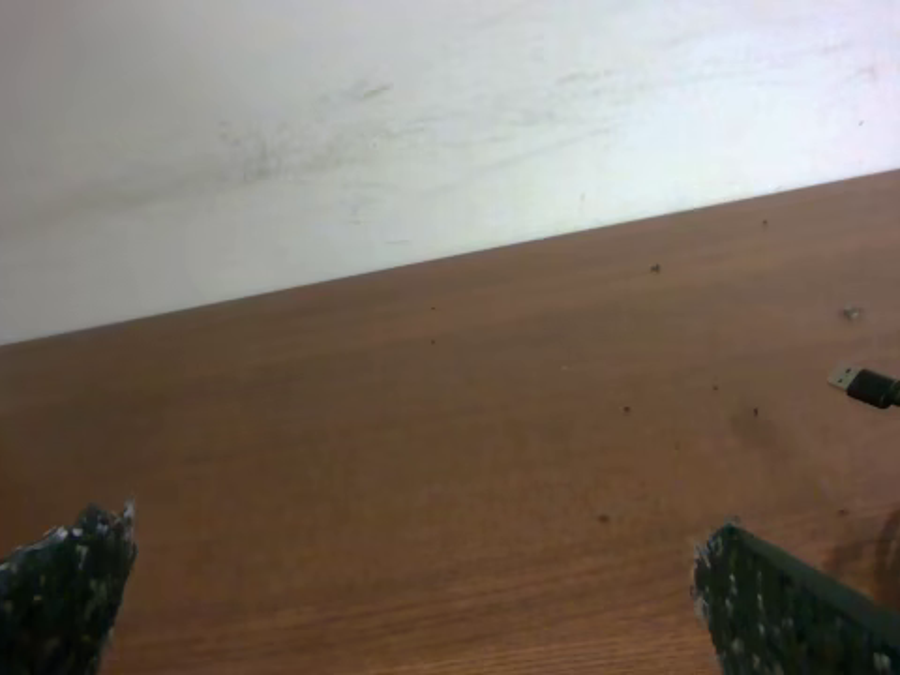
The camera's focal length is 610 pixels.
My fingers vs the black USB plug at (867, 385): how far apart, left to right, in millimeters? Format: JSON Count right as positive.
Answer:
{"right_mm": 206}
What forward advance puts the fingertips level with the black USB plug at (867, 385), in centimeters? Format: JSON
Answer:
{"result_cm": 17.2}
